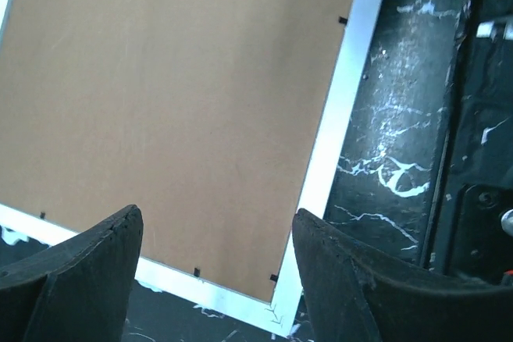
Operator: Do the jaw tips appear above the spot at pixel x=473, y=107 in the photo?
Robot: No.
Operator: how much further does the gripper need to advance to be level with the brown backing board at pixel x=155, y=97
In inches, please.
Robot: The brown backing board at pixel x=155, y=97: 6.0 inches.
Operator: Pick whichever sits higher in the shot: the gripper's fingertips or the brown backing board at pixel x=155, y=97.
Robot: In the shot, the brown backing board at pixel x=155, y=97 appears higher than the gripper's fingertips.
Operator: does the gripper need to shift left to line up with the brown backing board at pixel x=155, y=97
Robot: Yes
